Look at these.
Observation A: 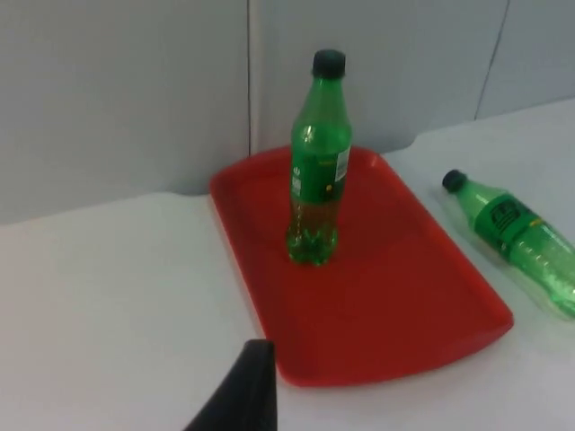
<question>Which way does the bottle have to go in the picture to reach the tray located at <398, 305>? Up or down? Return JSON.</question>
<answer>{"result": "down"}</answer>
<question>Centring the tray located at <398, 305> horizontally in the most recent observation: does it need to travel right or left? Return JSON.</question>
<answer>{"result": "left"}</answer>
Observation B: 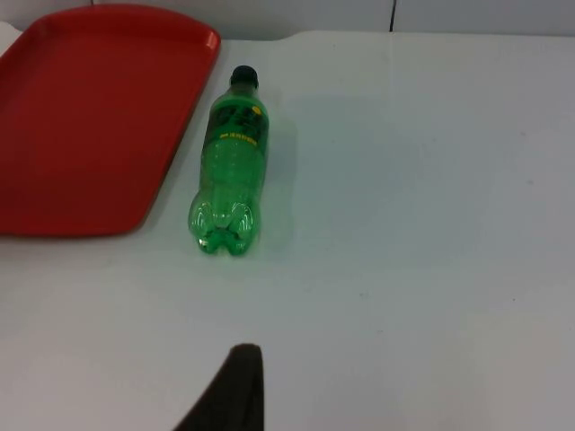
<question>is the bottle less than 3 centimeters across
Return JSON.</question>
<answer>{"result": false}</answer>
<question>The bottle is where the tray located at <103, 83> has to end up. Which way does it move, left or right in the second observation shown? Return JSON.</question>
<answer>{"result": "right"}</answer>
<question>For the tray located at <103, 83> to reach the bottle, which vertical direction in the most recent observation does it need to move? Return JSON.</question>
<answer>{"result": "down"}</answer>
